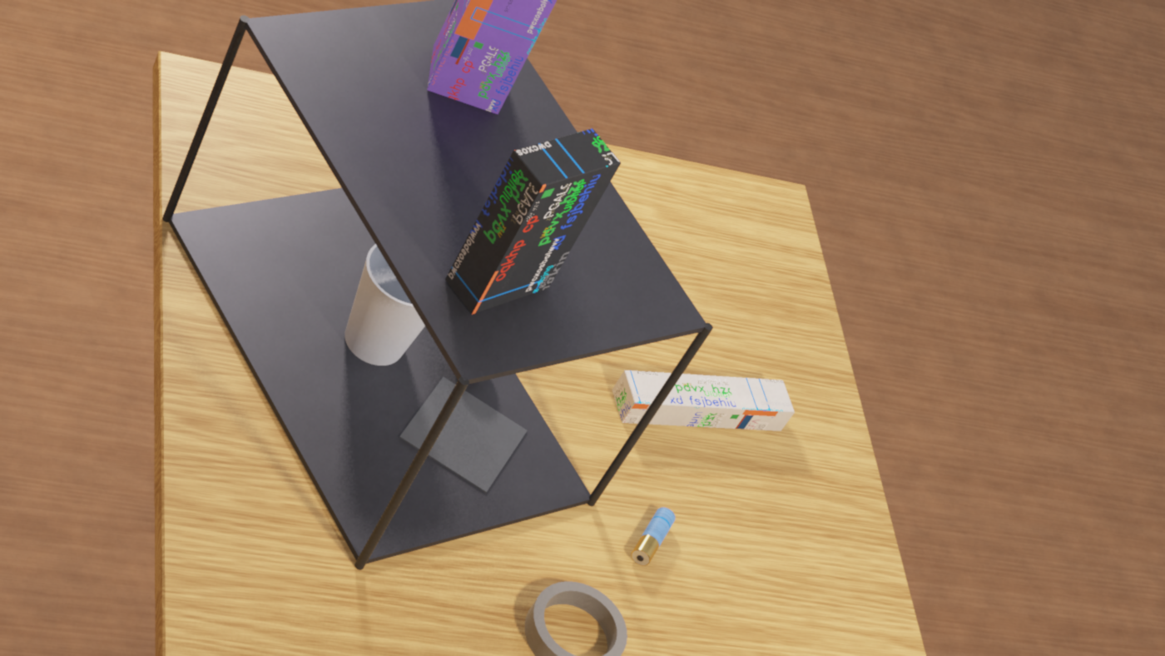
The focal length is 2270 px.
Guess how far the tile at (466, 436) is from the lens. Reply in plain English.

The camera is separated from the tile at (466, 436) by 2.29m.

distance camera the surface at (405, 379)
Reply in plain English.

In this image, the depth of the surface at (405, 379) is roughly 2.32m.

Which one is closer up, the battery at (652, 536) or the box at (532, 220)? Reply in plain English.

Between the battery at (652, 536) and the box at (532, 220), the one more in the foreground is the box.

What's the depth to the surface at (52, 514)? Reply in plain English.

The surface at (52, 514) appears at a camera distance of 3.01m.

Which is closer: the surface at (1031, 106), the surface at (313, 215)? Reply in plain English.

Out of the surface at (1031, 106) and the surface at (313, 215), closest to the camera is the surface at (313, 215).

